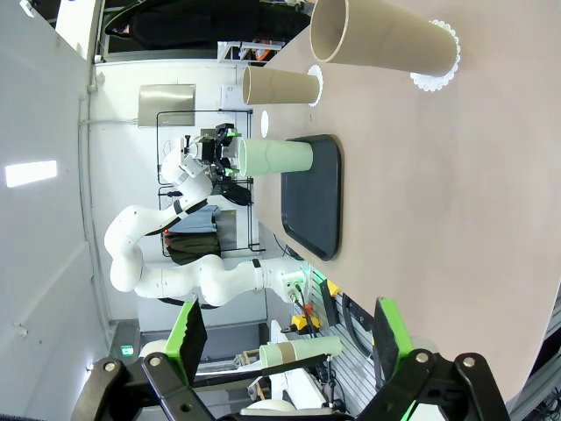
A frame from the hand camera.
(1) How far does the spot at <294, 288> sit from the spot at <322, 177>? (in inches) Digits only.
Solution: 23.5
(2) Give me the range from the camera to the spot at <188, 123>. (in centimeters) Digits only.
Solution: 413.0
